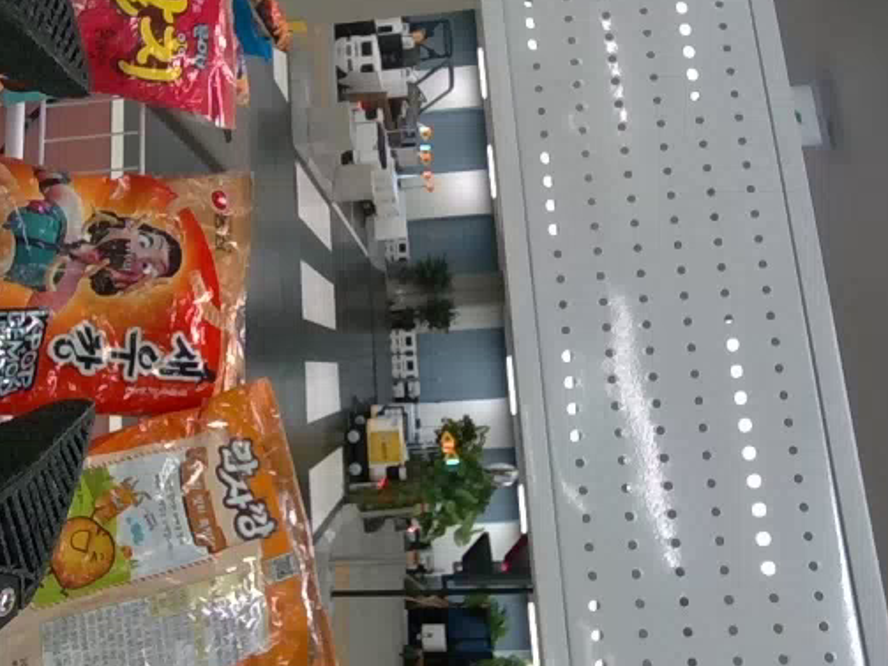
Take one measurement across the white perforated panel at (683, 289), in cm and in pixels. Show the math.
Real span ≈ 19.3 cm
Endpoints: (508, 309), (824, 273)
Span in pixels = √((824 - 508)² + (309 - 273)²) = 318 px
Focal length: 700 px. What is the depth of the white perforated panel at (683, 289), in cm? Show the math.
Depth = focal length × real span / span in pixels = 700 × 19.3 / 318 = 42.5 cm
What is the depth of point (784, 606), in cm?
38.9
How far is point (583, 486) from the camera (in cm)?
41.3
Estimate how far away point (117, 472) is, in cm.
38.7
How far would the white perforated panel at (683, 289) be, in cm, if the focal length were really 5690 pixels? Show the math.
Depth = focal length × real span / span in pixels = 5690 × 19.3 / 318 = 345.3 cm
